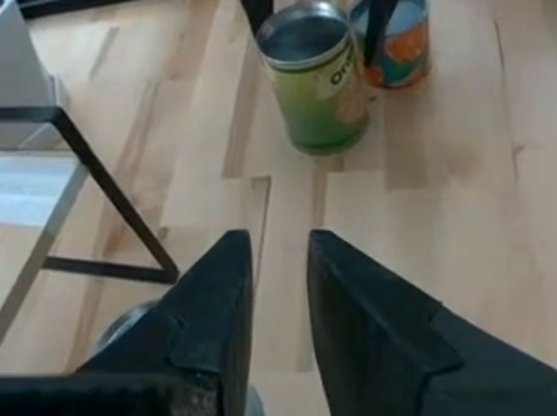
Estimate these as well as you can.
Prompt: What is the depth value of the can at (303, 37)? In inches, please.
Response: I'd estimate 16.4 inches.

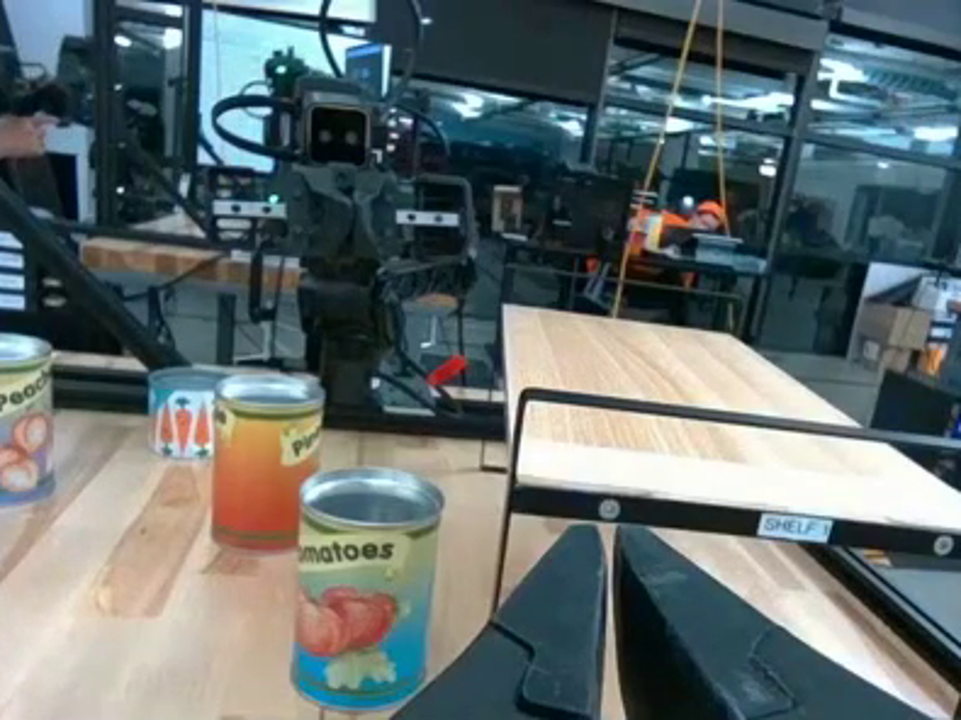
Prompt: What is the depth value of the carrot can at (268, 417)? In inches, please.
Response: I'd estimate 18.5 inches.

